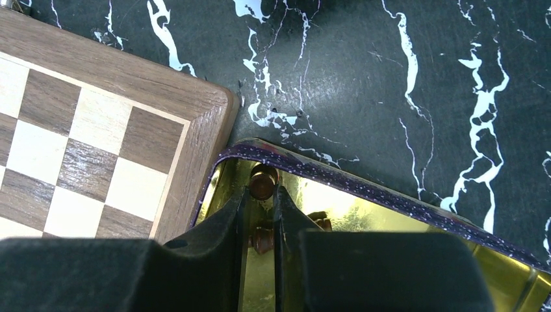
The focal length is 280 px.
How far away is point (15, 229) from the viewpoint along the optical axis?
0.167 meters

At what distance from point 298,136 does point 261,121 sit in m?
0.025

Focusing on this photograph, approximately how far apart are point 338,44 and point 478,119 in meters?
0.100

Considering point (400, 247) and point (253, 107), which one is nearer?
point (400, 247)

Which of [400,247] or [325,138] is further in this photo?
[325,138]

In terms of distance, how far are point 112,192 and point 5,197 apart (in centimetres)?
6.5

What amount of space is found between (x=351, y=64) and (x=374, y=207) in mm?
90

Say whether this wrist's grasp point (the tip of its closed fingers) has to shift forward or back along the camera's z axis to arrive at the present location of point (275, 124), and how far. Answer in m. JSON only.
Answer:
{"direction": "forward", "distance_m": 0.030}

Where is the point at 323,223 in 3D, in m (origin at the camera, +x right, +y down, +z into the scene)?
(0.030, 0.040, 0.175)

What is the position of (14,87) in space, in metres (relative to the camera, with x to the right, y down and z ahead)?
(-0.147, -0.040, 0.157)

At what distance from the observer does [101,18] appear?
17.5 centimetres

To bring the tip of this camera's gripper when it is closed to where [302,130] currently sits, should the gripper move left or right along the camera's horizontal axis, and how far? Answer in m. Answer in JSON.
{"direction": "right", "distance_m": 0.025}

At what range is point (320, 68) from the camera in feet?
0.572

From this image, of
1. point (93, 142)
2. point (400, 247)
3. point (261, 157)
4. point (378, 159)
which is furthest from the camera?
point (378, 159)

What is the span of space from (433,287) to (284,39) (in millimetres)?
168

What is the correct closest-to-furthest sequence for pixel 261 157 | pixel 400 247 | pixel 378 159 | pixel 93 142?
pixel 400 247 → pixel 261 157 → pixel 93 142 → pixel 378 159

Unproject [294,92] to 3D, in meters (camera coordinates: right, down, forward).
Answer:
(0.011, -0.041, 0.177)

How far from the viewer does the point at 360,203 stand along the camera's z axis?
0.577 ft

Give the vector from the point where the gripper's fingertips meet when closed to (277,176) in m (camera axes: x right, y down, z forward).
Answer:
(0.008, -0.008, 0.011)

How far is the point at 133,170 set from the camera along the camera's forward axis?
0.526 feet

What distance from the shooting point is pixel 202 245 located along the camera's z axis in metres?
0.071

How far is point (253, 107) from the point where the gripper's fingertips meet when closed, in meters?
0.058

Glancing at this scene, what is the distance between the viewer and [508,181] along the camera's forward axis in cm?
17.9

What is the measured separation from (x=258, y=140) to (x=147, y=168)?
6.5 centimetres

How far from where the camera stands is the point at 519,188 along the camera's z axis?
180 millimetres

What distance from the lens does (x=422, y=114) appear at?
176 millimetres

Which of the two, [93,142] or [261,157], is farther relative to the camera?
[93,142]
